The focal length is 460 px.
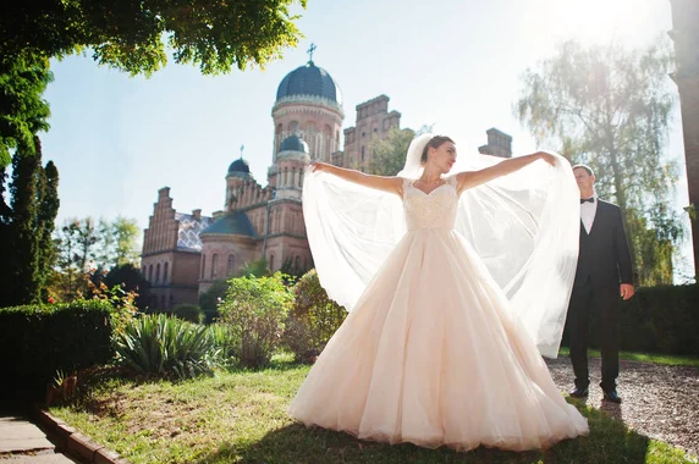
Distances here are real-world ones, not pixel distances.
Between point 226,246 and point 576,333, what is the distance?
3406 cm

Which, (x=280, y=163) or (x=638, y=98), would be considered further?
(x=280, y=163)

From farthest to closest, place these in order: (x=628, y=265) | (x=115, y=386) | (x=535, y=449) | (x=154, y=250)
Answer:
(x=154, y=250), (x=115, y=386), (x=628, y=265), (x=535, y=449)

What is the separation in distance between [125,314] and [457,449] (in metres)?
8.14

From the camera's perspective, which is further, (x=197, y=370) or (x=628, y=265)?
(x=197, y=370)

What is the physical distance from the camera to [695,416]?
15.4ft

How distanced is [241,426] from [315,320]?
21.1 feet

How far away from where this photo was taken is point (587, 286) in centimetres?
540

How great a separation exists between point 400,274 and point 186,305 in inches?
1133

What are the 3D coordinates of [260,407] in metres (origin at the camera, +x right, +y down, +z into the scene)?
(-0.96, 1.91, 5.05)

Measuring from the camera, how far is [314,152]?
41.9 meters

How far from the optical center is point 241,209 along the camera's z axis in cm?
3959

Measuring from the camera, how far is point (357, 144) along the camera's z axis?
124 ft

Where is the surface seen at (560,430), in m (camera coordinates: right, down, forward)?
(1.52, 1.43, 3.32)

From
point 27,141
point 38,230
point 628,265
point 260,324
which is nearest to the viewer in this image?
point 628,265

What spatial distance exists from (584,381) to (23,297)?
56.3 feet

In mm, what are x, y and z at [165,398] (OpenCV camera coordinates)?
(-2292, 2078, 5787)

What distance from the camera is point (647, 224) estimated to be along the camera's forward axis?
60.8ft

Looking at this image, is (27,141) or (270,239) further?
(270,239)

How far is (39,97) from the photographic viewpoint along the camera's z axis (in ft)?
41.4

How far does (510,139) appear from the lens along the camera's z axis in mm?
37130

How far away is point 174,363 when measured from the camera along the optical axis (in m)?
7.38

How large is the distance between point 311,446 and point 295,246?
106ft
